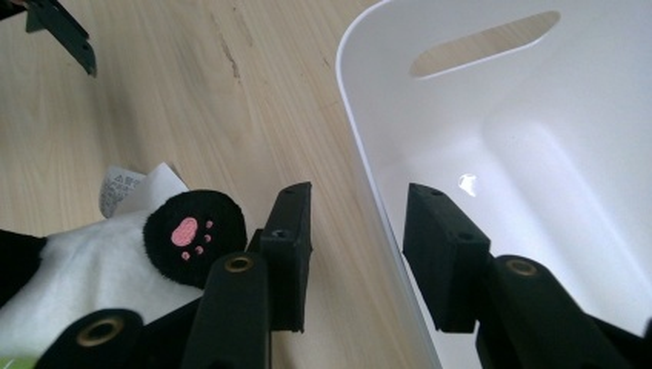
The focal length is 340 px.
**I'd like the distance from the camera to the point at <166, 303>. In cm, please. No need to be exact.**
~16 centimeters

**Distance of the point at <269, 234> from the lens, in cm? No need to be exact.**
~7 centimeters

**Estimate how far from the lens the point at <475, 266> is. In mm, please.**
~70 millimeters

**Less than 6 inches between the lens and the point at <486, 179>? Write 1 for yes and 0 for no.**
0

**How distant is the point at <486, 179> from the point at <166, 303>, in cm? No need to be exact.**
~23 centimeters

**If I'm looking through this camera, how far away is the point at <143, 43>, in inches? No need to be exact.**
~13 inches

